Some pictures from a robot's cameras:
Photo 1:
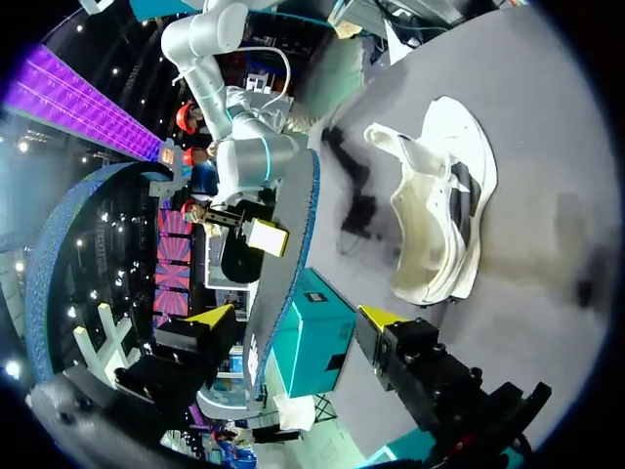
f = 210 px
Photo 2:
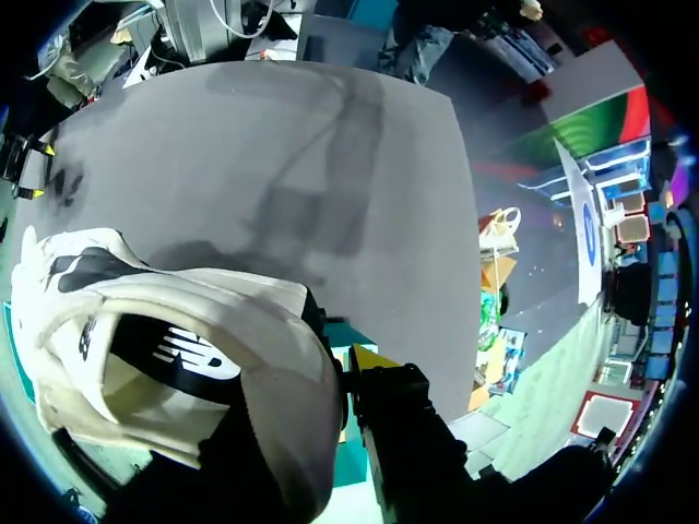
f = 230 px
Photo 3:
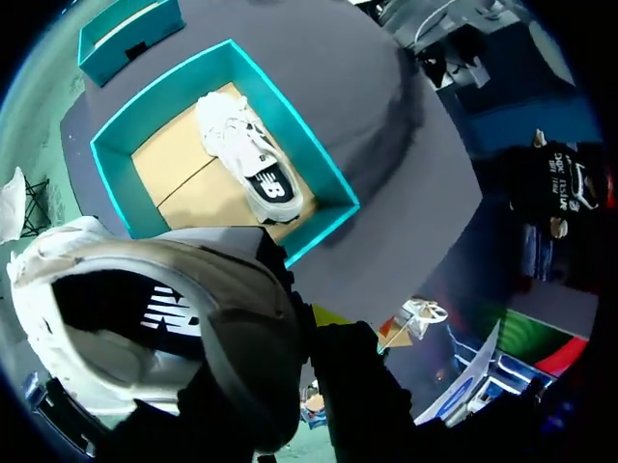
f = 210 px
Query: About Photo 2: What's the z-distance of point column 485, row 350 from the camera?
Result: Its depth is about 1020 millimetres.
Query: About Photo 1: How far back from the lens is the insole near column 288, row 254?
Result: I'd estimate 156 millimetres.
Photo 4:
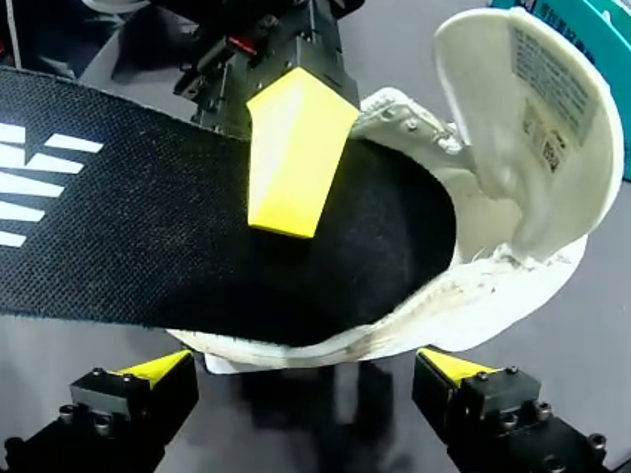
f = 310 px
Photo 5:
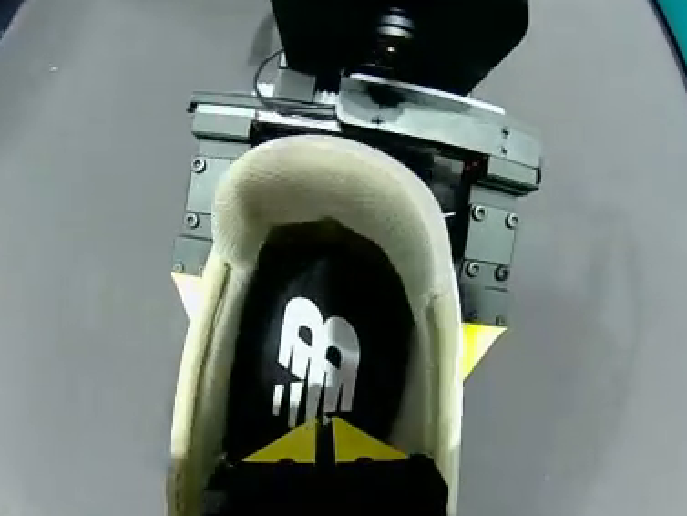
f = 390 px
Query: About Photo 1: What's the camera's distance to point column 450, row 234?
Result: Close to 177 millimetres.
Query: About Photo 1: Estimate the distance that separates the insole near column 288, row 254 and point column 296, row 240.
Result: Close to 15 millimetres.
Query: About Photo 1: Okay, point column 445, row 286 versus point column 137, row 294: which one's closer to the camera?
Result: Point column 445, row 286, it seems.
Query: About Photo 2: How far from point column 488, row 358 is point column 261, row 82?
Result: Approximately 1769 millimetres.
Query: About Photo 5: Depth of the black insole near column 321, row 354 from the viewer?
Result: About 132 millimetres.
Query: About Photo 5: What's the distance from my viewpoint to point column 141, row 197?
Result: It's about 185 millimetres away.
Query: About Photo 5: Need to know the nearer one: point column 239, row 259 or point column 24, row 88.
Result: Point column 239, row 259 is in front.
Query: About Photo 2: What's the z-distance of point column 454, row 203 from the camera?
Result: 513 millimetres, roughly.
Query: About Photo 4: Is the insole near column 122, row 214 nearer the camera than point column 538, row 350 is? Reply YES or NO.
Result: YES.
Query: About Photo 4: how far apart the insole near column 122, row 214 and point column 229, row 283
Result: Estimated: 33 millimetres.
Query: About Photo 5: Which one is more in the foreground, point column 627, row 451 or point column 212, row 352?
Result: It's point column 212, row 352.
